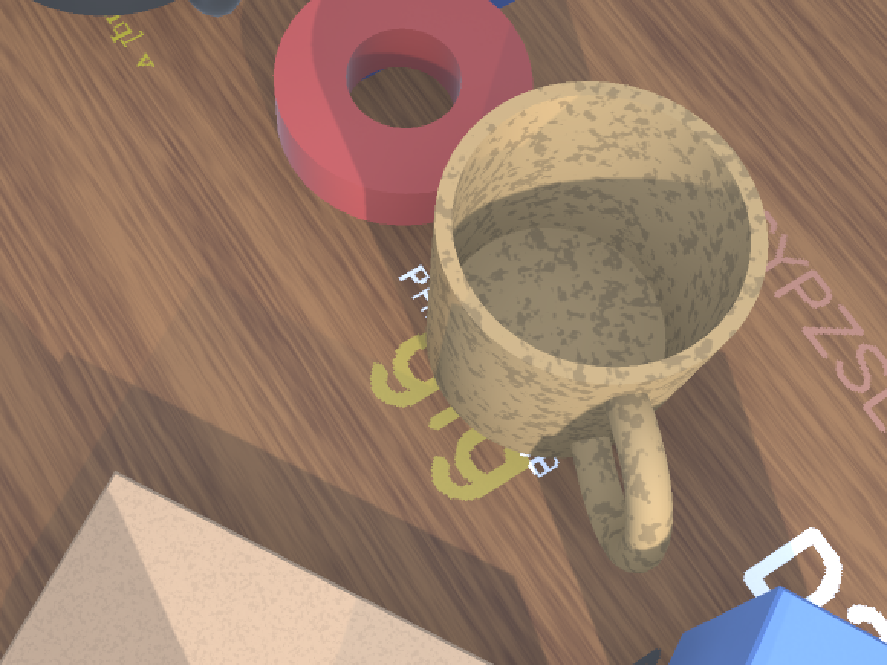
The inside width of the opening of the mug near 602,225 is 7 centimetres.
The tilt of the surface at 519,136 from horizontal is 88 degrees.
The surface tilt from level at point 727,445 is 0 degrees.
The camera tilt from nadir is 22 degrees.
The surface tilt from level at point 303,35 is 0 degrees.
